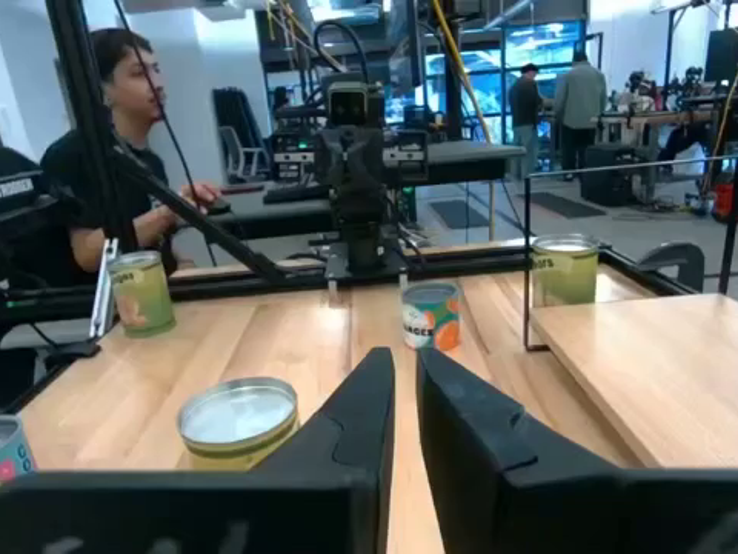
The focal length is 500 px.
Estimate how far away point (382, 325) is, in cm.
61.9
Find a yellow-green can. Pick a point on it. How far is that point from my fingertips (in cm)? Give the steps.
Where the fingertips would meet: pixel (412, 367), depth ≈ 10.9 cm
Yellow-green can: pixel (139, 277), depth ≈ 62.7 cm
Ahead = object depth - fingertip depth = 62.7 - 10.9 = 51.8 cm
Right of the fingertips ≈ -29.1 cm
Down from the fingertips ≈ -2.4 cm
Straight-line distance = sqrt(ahead^2 + right^2 + down^2) = sqrt(51.8^2 + (-29.1)^2 + (-2.4)^2) = 59.5 cm
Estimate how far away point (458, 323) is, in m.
0.553
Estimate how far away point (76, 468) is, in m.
0.405
